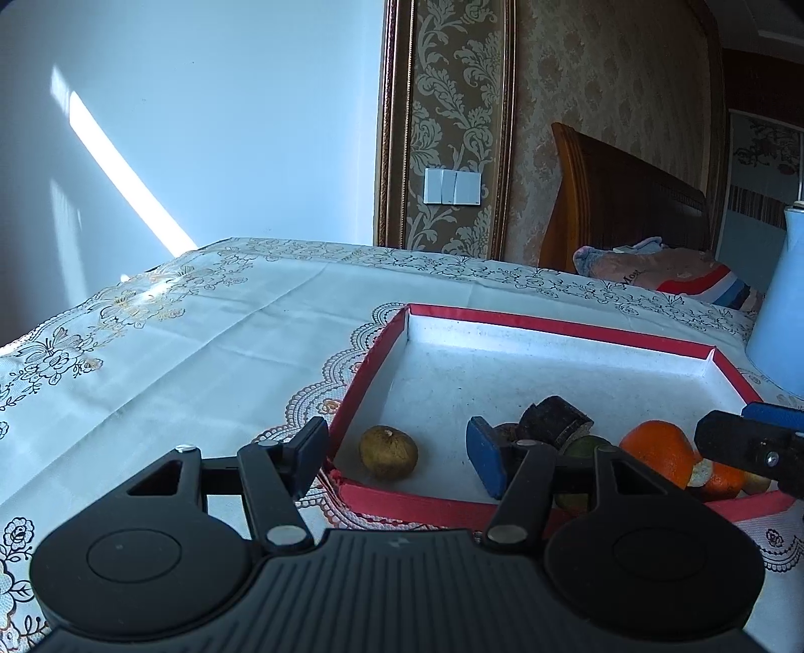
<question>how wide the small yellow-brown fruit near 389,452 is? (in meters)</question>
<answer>0.029 meters</answer>
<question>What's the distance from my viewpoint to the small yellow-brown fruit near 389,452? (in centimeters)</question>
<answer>18.0 centimeters</answer>
